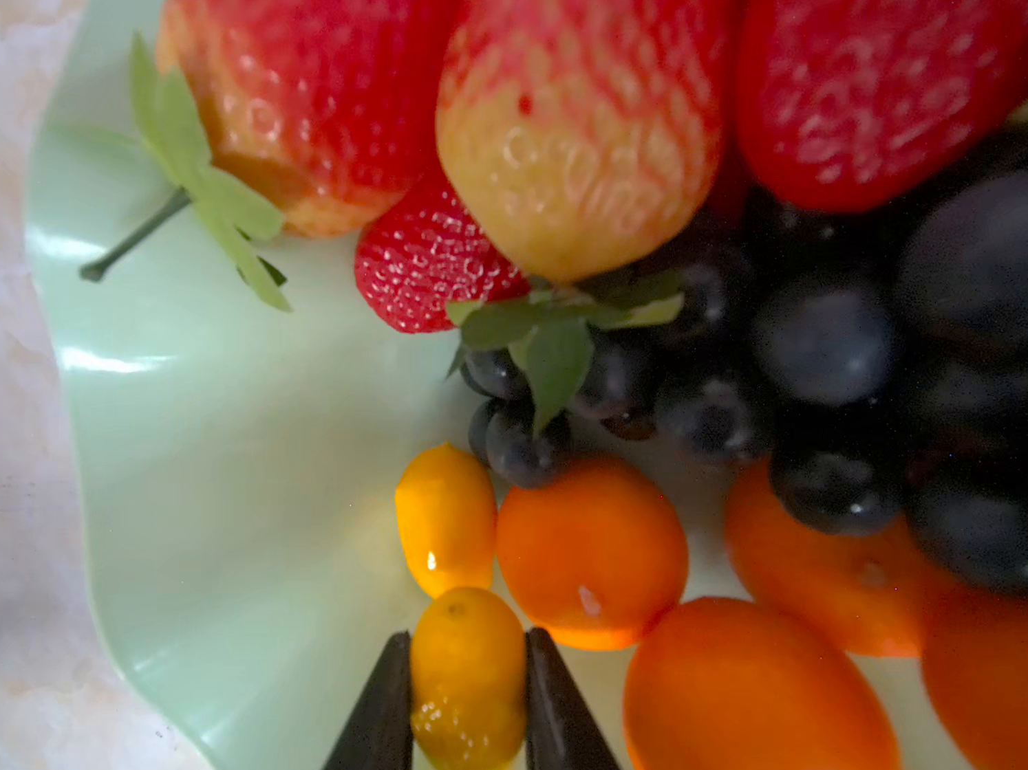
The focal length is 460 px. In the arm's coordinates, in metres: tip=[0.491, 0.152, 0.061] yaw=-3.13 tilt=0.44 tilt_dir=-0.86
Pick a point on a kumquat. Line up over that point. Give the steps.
Kumquat: at (467, 706)
Spot straight below the gripper: (464, 656)
Error right in the image: about 0.005 m
Error up in the image: about 0.002 m
Image right, in the arm's axes = (cos(yaw), sin(yaw)) = (cos(-3.13), sin(-3.13)) = (-1.000, -0.012)
Image up, in the arm's axes = (-sin(yaw), cos(yaw)) = (0.012, -1.000)
Move = error right * image right + error up * image up = 0.005 * (-1.000, -0.012) + 0.002 * (0.012, -1.000) = (-0.005, -0.002) m
New position = tip + move = (0.491, 0.152) + (-0.005, -0.002) = (0.486, 0.150) m
Length of the move = sqrt((-0.005)^2 + (-0.002)^2) = 0.005 m
Lined up to begin with (within 0.02 m)? 0.005 < 0.02, so yes
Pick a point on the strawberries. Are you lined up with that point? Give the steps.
Strawberries: at (577, 142)
Spot straight below the gripper: (464, 656)
Error right in the image: about 0.021 m
Error up in the image: about 0.084 m
Image right, in the arm's axes = (cos(yaw), sin(yaw)) = (cos(-3.13), sin(-3.13)) = (-1.000, -0.012)
Image up, in the arm's axes = (-sin(yaw), cos(yaw)) = (0.012, -1.000)
Move = error right * image right + error up * image up = 0.021 * (-1.000, -0.012) + 0.084 * (0.012, -1.000) = (-0.020, -0.084) m
New position = tip + move = (0.491, 0.152) + (-0.020, -0.084) = (0.471, 0.068) m
Length of the move = sqrt((-0.020)^2 + (-0.084)^2) = 0.086 m
Lined up (within 0.02 m)? 0.086 >= 0.02, so no
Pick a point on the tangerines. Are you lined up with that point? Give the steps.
Tangerines: at (591, 550)
Spot straight below the gripper: (464, 656)
Error right in the image: about 0.024 m
Error up in the image: about 0.020 m
Image right, in the arm's axes = (cos(yaw), sin(yaw)) = (cos(-3.13), sin(-3.13)) = (-1.000, -0.012)
Image up, in the arm's axes = (-sin(yaw), cos(yaw)) = (0.012, -1.000)
Move = error right * image right + error up * image up = 0.024 * (-1.000, -0.012) + 0.020 * (0.012, -1.000) = (-0.024, -0.020) m
New position = tip + move = (0.491, 0.152) + (-0.024, -0.020) = (0.467, 0.132) m
Length of the move = sqrt((-0.024)^2 + (-0.020)^2) = 0.031 m
Lined up (within 0.02 m)? 0.031 >= 0.02, so no
